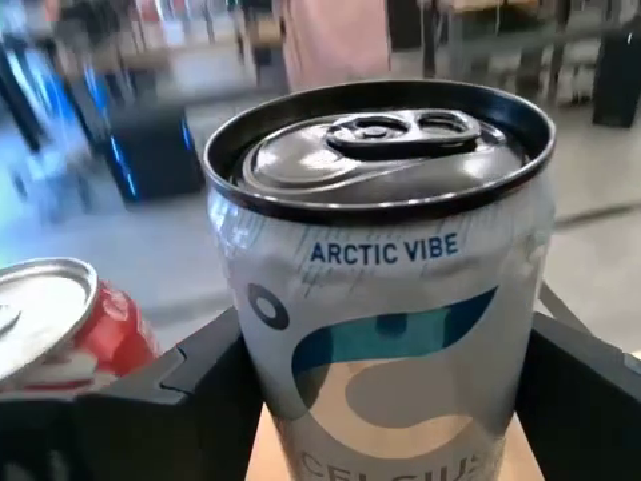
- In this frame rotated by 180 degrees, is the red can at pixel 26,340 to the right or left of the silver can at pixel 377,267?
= right
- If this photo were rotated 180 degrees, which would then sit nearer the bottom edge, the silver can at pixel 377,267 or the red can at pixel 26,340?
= the silver can
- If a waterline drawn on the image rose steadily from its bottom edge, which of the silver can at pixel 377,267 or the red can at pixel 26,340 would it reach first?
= the red can
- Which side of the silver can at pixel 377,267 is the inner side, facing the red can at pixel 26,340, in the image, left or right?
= left
